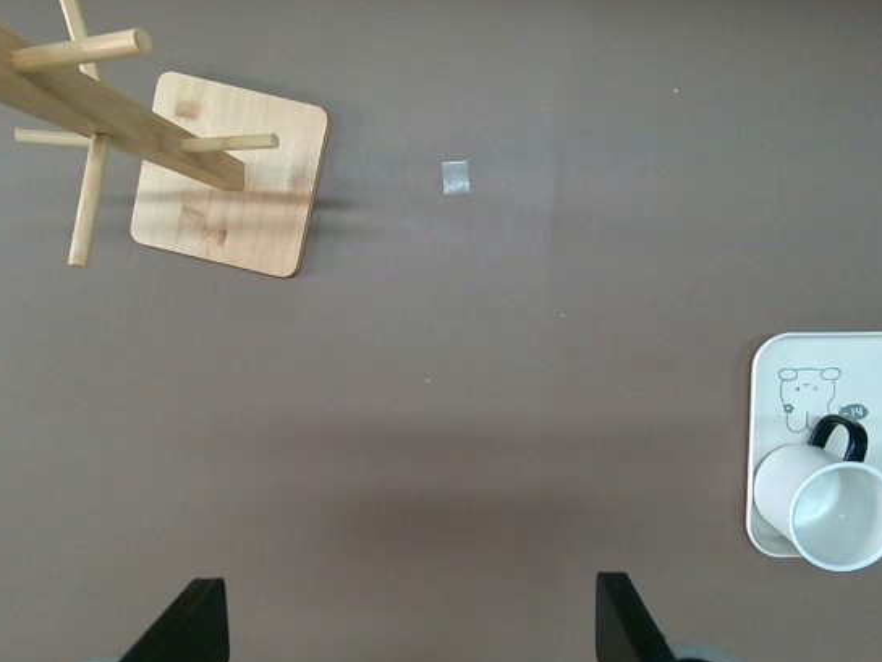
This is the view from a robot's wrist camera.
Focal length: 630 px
**Question:** Estimate the cup's real width, not how big it looks in the image. No need to be exact. Write numbers in words.
**Answer:** ninety-two millimetres

**Question:** How far does the camera sit from the cup? No need to be exact. Write numbers in words.
**Answer:** five hundred eighty millimetres

